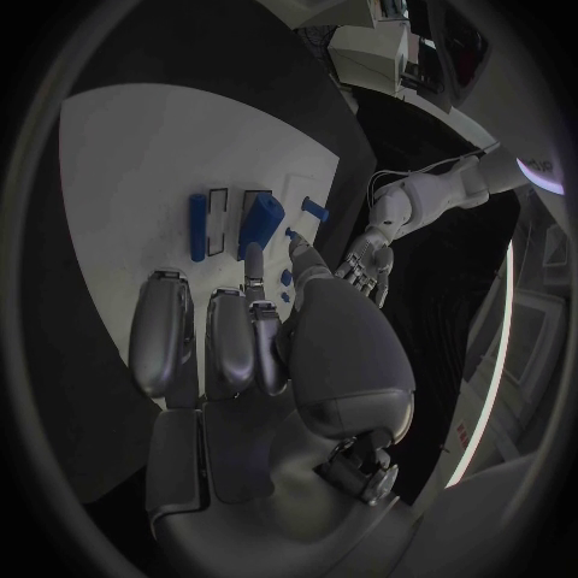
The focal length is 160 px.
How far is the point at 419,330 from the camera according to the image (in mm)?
756

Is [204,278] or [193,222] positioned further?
[204,278]

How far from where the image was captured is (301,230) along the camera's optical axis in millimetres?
306

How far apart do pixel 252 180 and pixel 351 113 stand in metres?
0.272

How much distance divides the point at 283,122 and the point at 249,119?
52mm

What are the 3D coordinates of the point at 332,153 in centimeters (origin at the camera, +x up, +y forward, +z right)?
(21.0, 26.7, 9.2)

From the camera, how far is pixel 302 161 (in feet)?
0.708

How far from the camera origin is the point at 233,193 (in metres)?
0.154

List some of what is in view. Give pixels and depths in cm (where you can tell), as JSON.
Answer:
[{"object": "wedge-like block", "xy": [259, 220], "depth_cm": 16.1}, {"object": "slim bar", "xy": [195, 225], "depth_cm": 12.7}, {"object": "board", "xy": [121, 180]}]

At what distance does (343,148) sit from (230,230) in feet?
0.970

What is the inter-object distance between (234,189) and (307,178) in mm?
141

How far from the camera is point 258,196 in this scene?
15.4 centimetres

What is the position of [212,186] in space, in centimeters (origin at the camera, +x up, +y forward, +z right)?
(7.7, 13.3, -6.9)

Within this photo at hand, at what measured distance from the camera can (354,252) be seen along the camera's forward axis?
33.5 cm

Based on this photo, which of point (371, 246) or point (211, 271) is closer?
point (211, 271)

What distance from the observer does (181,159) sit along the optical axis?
0.098m

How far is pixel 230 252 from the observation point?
19.1cm

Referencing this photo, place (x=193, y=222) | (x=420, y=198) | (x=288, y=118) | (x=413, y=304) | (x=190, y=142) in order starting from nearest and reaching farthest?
1. (x=190, y=142)
2. (x=193, y=222)
3. (x=288, y=118)
4. (x=420, y=198)
5. (x=413, y=304)
